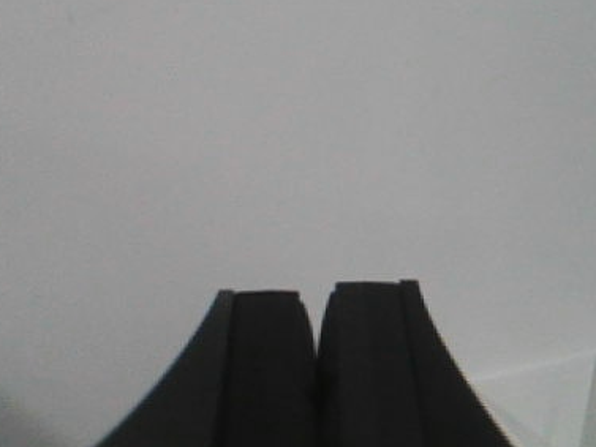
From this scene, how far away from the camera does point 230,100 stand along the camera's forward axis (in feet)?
2.270

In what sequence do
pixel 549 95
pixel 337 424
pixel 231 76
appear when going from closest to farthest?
pixel 337 424, pixel 231 76, pixel 549 95

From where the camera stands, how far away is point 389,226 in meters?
0.736

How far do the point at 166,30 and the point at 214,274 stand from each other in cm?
22.3

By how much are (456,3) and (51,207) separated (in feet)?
1.335

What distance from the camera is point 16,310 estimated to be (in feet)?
2.296

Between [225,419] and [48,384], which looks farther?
[48,384]

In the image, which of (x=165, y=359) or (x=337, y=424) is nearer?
(x=337, y=424)

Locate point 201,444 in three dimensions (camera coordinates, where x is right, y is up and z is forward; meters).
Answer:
(-0.009, -0.022, 0.081)

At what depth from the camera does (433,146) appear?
0.727 metres

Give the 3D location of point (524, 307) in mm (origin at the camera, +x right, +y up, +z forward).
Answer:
(220, -81, 771)

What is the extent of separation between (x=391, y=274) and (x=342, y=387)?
0.642 m

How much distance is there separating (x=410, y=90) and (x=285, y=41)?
0.410 ft

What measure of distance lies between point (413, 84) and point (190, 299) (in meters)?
0.284

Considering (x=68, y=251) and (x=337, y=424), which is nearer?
(x=337, y=424)

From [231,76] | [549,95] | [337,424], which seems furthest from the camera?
[549,95]

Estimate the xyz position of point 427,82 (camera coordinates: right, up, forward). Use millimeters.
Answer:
(121, 131, 715)

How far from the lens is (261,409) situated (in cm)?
9.1

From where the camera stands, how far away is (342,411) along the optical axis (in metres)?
0.088

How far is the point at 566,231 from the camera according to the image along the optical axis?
2.502 ft

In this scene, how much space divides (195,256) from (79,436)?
0.623 ft

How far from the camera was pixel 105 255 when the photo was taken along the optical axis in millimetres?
702

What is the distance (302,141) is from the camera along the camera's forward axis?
27.91 inches
